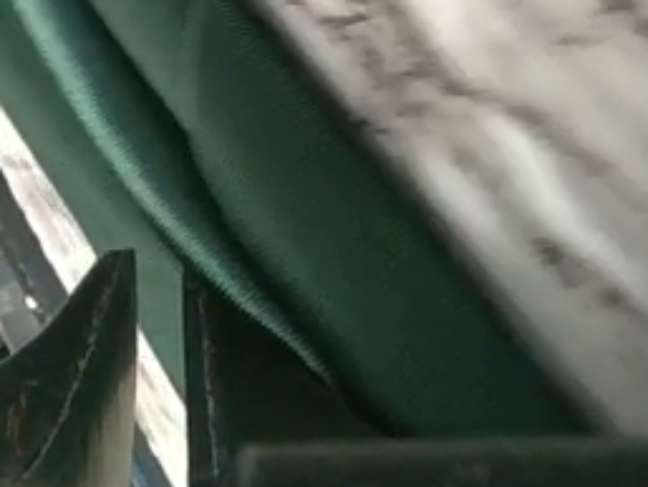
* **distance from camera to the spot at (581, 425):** 3.6 in.
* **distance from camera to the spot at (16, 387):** 3.6 in.
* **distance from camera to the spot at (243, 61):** 4.2 in.
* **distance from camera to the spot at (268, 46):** 4.2 in.
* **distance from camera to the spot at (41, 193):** 13.1 in.
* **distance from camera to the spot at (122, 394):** 4.7 in.
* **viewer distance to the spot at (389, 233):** 3.9 in.
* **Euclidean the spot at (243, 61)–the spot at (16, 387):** 1.6 in.
